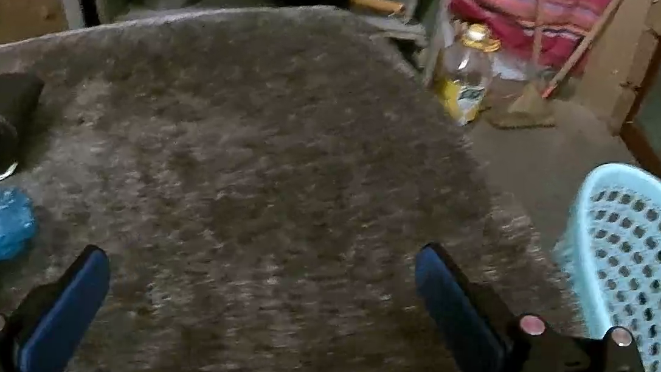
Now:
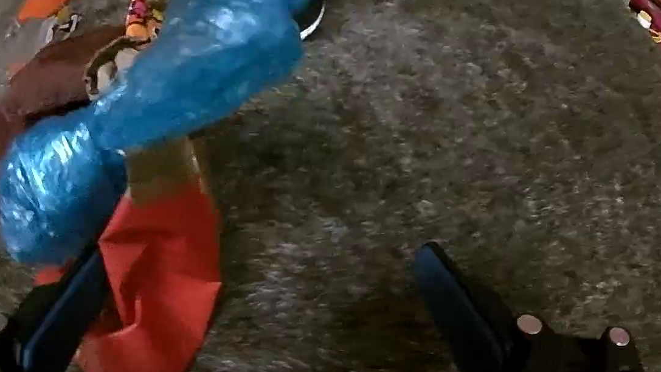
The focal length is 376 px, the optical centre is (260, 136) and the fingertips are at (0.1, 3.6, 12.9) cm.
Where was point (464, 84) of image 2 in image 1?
[117, 195]
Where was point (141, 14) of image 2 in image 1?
out of view
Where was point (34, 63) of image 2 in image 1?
out of view
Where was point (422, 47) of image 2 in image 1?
[95, 164]
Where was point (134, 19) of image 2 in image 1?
out of view
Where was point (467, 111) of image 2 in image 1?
[109, 220]
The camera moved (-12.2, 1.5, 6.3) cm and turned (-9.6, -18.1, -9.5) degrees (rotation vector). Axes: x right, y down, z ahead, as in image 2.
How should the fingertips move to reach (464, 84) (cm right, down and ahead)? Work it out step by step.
In image 1: (117, 195)
Lens distortion: too large to triangulate
Depth by eye ≈ 17.1 cm
Right of the camera ≈ 10.5 cm
Down from the camera ≈ -2.7 cm
Offset = (right, down, depth) - fingertips = (10.5, -2.7, 17.1) - (0.1, 3.6, 12.9) = (10.4, -6.3, 4.2) cm
Between the fingers? no
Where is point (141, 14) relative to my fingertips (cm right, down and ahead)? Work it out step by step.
In image 1: out of view, so can't triangulate
Depth by eye ≈ 18.1 cm
Right of the camera ≈ -6.2 cm
Down from the camera ≈ -6.3 cm
Offset = (right, down, depth) - fingertips = (-6.2, -6.3, 18.1) - (0.1, 3.6, 12.9) = (-6.3, -9.9, 5.2) cm
Between the fingers? no
